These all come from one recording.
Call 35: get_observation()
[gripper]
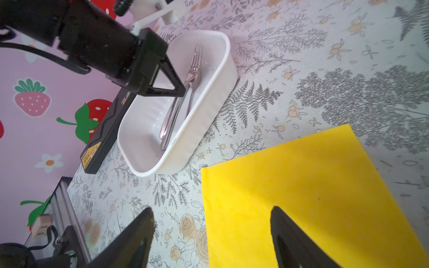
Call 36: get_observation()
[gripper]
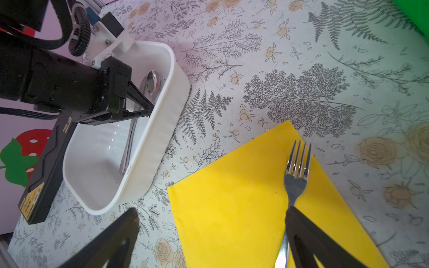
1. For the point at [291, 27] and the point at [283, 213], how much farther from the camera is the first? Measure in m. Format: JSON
{"result_m": 0.053}
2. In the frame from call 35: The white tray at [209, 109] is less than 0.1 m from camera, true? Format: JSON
{"result": false}
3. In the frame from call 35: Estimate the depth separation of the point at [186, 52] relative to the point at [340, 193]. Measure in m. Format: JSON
{"result_m": 0.169}
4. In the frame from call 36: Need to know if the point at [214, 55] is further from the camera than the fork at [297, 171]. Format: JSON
{"result": true}
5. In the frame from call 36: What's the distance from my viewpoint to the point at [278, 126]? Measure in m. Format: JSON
{"result_m": 0.190}
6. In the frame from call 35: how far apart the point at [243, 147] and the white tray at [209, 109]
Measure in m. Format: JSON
{"result_m": 0.075}
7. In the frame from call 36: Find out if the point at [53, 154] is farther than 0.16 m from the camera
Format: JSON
{"result": true}
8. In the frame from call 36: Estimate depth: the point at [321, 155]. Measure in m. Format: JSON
{"result_m": 0.168}
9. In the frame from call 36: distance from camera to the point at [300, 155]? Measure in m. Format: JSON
{"result_m": 0.174}
